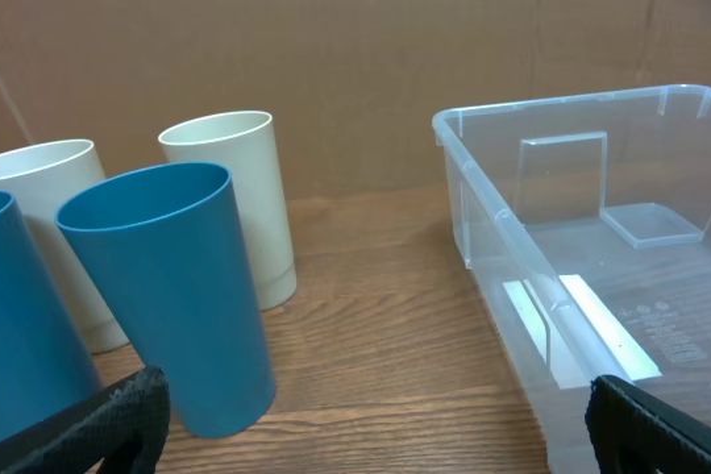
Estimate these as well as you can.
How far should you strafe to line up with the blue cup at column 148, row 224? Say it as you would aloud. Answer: Eleven centimetres left.
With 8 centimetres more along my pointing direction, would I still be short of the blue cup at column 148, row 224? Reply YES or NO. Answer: YES.
